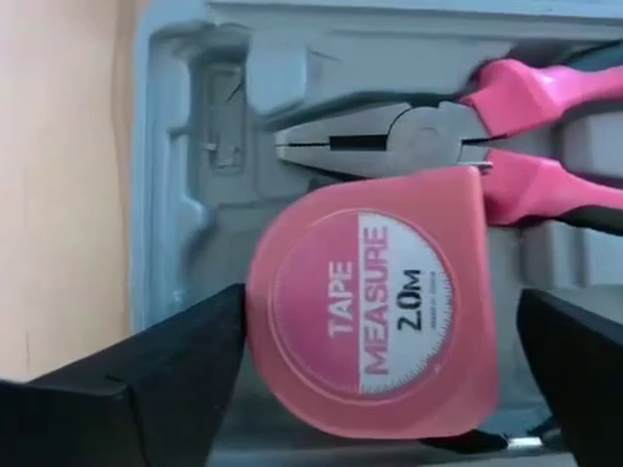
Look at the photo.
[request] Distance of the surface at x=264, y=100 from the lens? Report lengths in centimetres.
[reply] 11.4 cm.
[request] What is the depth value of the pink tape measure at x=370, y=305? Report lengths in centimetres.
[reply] 9.4 cm.
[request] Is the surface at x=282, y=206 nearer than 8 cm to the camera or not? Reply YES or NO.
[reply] NO.
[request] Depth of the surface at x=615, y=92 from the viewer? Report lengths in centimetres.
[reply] 11.3 cm.
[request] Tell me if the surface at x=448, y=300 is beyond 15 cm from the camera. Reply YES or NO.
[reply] NO.
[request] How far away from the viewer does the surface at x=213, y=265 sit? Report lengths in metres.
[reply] 0.117 m.
